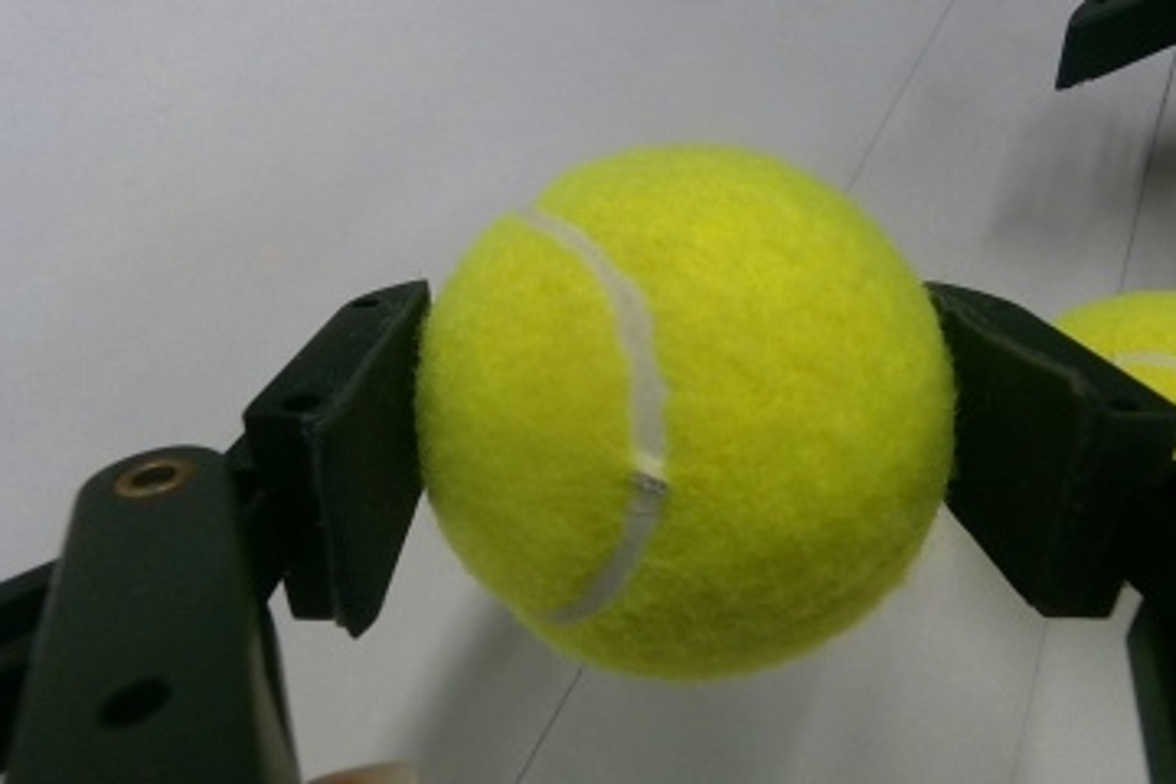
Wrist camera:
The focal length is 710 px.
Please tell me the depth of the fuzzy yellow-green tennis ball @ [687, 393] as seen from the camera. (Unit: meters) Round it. 0.07 m.
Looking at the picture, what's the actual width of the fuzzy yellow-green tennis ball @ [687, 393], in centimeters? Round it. 6 cm.
